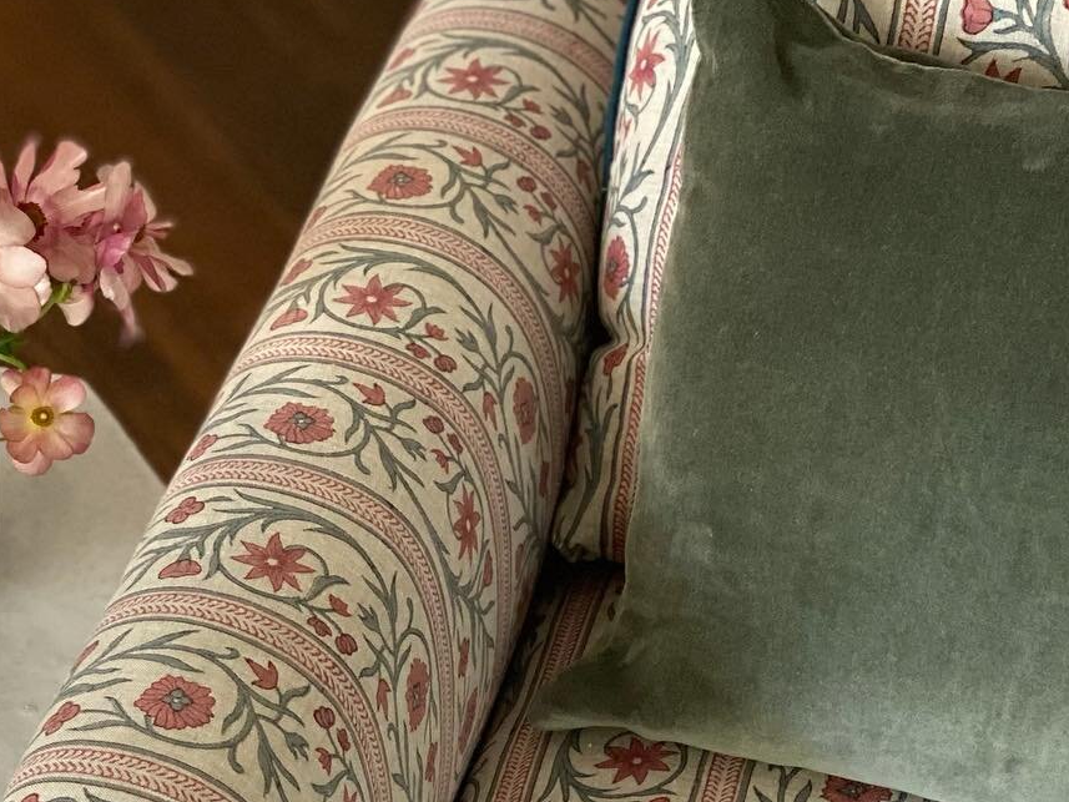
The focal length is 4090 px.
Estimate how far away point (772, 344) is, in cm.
154.2
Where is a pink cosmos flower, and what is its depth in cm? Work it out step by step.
Position in the image: (125, 248)
Endpoints: (125, 329), (130, 164)
Span in the image = √((130 - 125)² + (329 - 164)²) = 165 px
Physical span ≈ 6.3 cm
Distance from the camera = focal length · physical span / span in the image = 4090 · 6.3 / 165 = 156.2 cm
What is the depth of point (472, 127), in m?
1.702
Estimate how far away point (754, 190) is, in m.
1.549
